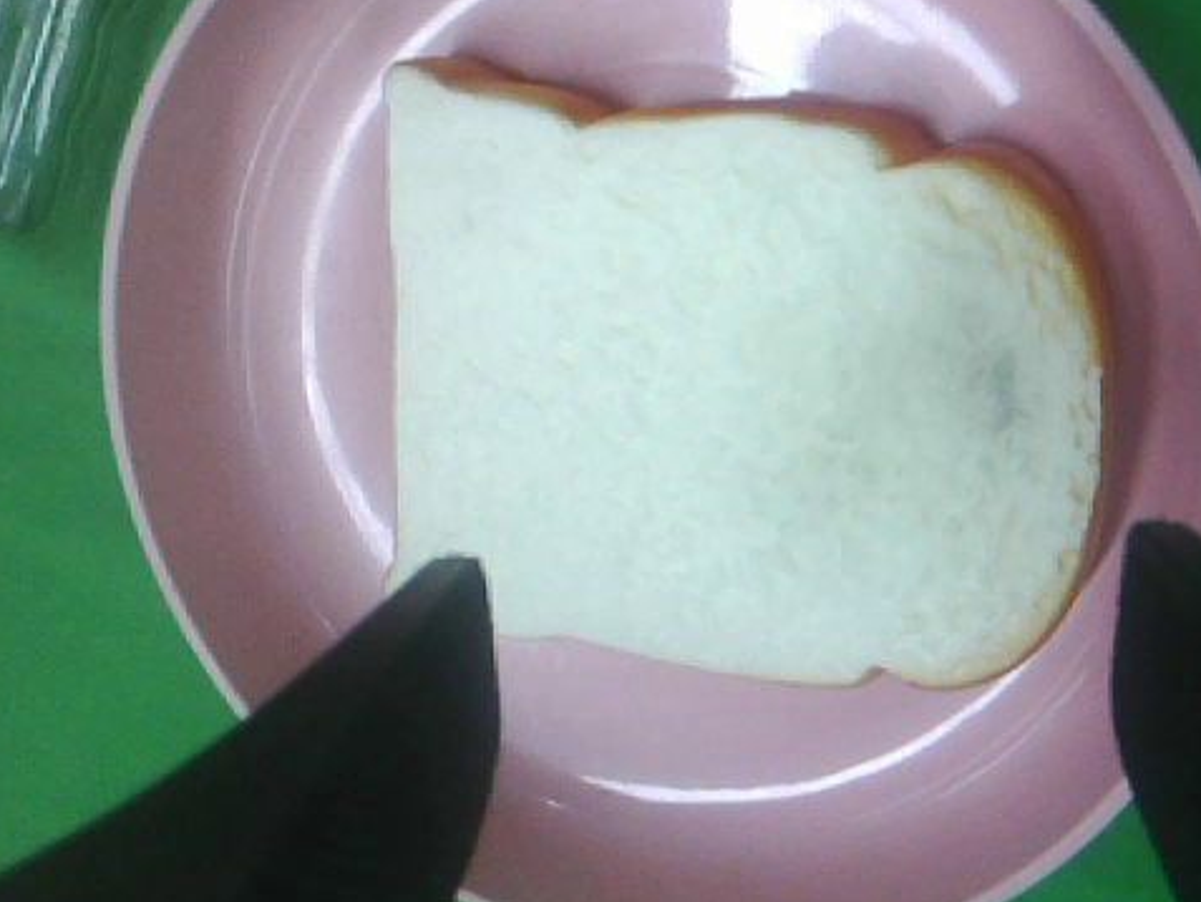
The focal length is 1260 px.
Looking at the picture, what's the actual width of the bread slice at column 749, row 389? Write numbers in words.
Twelve centimetres.

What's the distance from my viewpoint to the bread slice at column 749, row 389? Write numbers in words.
Twenty-two centimetres.

